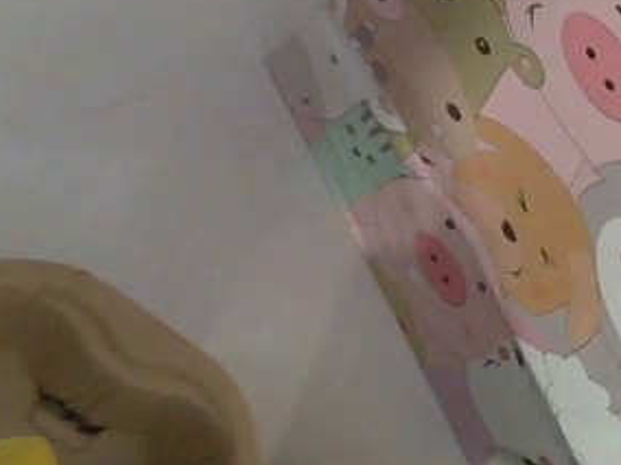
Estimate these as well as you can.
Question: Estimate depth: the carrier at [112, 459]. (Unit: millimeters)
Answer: 257 millimeters

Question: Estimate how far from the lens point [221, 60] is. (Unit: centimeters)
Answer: 32.3 centimeters

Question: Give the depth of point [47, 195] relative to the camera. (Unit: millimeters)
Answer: 291 millimeters

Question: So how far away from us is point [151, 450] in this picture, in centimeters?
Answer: 25.4 centimeters

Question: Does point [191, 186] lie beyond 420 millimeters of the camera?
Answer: nope

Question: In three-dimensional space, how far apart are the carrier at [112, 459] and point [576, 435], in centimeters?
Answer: 13.8 centimeters

